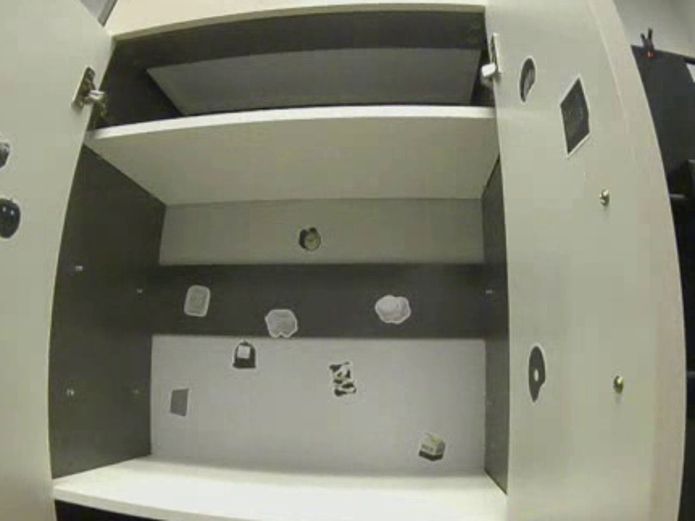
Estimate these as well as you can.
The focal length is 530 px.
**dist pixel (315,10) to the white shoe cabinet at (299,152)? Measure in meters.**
Around 0.204 m, point to point.

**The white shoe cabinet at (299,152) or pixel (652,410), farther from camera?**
That's the white shoe cabinet at (299,152).

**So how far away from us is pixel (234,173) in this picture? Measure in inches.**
The depth is 26.3 in.

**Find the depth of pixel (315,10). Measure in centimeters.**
About 56.2 cm from the camera.

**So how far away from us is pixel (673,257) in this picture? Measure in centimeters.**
18.1 cm.

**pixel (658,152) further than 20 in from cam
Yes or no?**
no

